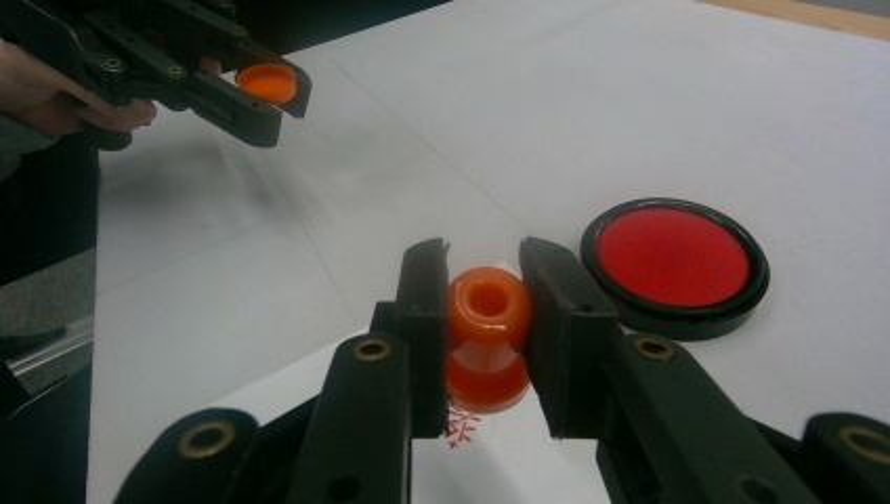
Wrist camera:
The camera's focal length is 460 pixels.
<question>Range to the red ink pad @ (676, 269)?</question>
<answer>Roughly 6.9 in.</answer>
